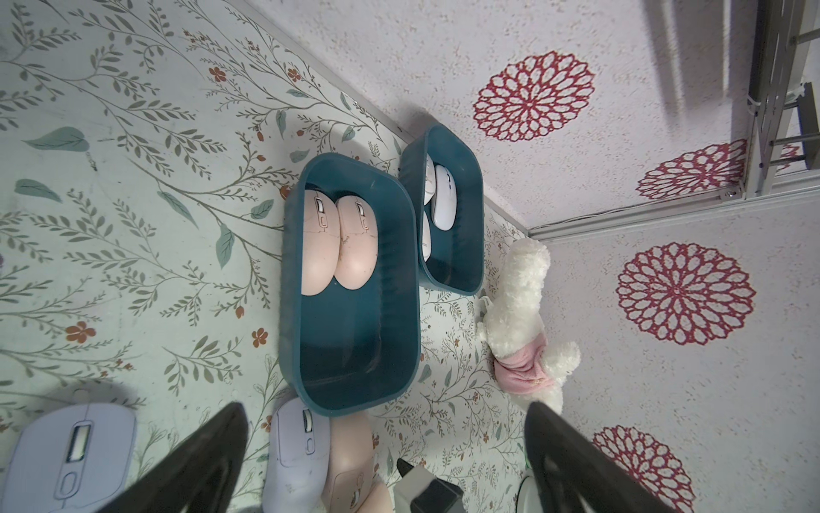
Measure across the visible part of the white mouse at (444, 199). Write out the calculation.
True size ≈ 10.7 cm
Edges: (442, 230), (447, 170)
Size in the image = √((447 - 442)² + (230 - 170)²) = 60 px
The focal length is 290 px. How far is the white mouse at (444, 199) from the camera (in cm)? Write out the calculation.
Distance = focal length · true size / size in the image = 290 · 10.7 / 60 = 51.7 cm
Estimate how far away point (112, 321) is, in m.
0.217
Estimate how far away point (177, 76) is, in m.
0.273
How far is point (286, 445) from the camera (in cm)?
26.5
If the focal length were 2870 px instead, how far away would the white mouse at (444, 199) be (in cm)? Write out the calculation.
Distance = focal length · true size / size in the image = 2870 · 10.7 / 60 = 511.8 cm
